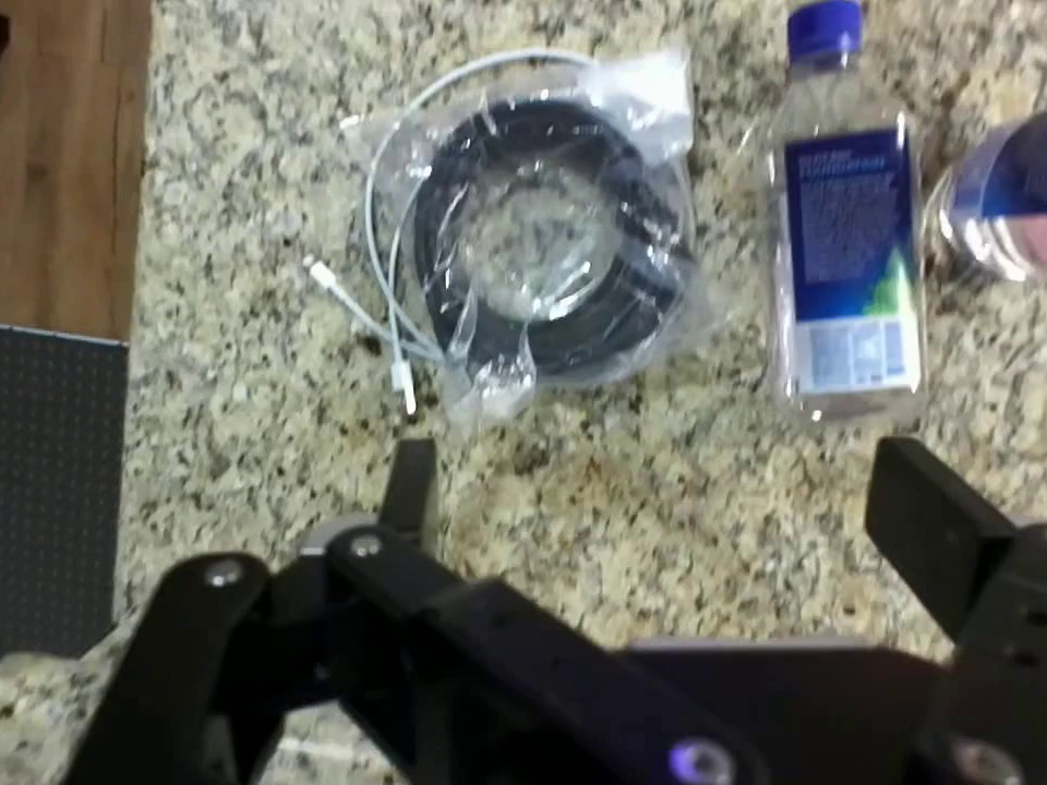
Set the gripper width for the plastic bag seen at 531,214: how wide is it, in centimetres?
I'd say 16.1 cm.
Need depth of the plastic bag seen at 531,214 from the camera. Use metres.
It's about 0.400 m away.
